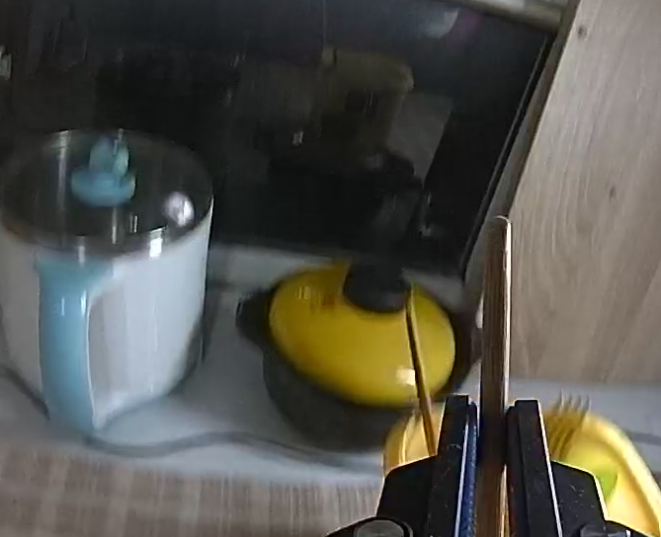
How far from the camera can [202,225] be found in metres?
0.419

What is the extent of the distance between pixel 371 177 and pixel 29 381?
365mm

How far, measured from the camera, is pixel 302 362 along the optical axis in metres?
0.422

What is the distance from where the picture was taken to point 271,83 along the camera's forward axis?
0.531m

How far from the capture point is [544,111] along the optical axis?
0.460m

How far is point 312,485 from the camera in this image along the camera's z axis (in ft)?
1.410

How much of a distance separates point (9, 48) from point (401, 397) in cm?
45.8

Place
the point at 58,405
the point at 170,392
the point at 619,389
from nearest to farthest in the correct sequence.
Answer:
the point at 58,405 → the point at 170,392 → the point at 619,389

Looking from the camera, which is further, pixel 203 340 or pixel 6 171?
pixel 203 340

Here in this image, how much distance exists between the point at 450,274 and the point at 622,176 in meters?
0.227

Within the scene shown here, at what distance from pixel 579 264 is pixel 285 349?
0.930 ft

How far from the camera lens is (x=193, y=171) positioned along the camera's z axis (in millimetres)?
466

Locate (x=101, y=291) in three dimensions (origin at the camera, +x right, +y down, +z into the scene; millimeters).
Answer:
(-144, 14, 361)

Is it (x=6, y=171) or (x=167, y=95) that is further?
(x=167, y=95)

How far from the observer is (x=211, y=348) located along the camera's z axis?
0.531m

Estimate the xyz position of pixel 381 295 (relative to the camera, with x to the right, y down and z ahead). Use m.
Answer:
(0.037, 0.020, 0.441)

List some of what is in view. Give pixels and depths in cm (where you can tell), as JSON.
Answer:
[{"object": "wooden chopstick", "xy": [496, 311]}, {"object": "yellow pot", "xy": [368, 341], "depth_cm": 42.4}, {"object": "white kettle", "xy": [101, 291], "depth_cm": 36.1}]

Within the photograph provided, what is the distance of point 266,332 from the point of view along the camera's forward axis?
448 millimetres
